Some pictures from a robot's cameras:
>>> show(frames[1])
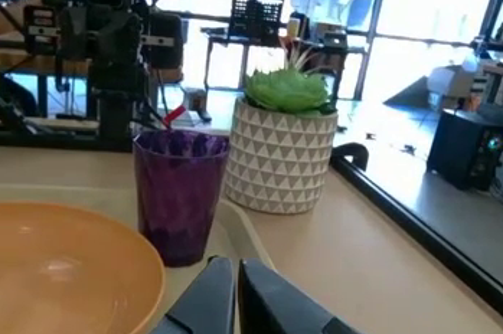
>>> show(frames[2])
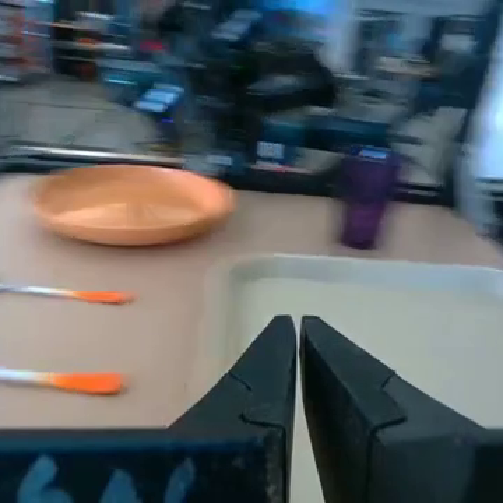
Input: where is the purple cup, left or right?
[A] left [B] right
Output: B
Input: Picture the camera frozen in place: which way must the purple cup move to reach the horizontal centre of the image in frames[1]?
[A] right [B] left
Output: A
